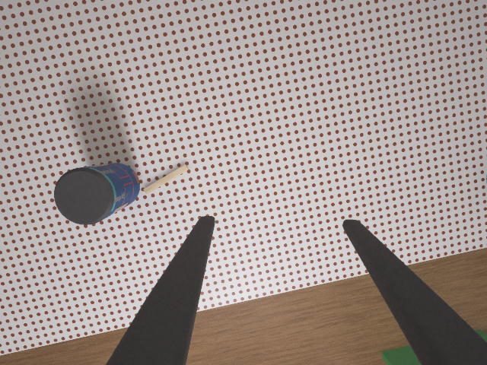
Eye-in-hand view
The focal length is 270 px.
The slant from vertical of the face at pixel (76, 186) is 90 degrees.
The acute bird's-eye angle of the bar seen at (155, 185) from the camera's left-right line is 30 degrees.
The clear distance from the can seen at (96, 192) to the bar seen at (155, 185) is 0.6 centimetres.
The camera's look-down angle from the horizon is 82 degrees.
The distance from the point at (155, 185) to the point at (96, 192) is 11.4 centimetres.
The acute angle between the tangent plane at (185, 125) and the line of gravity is 90 degrees.
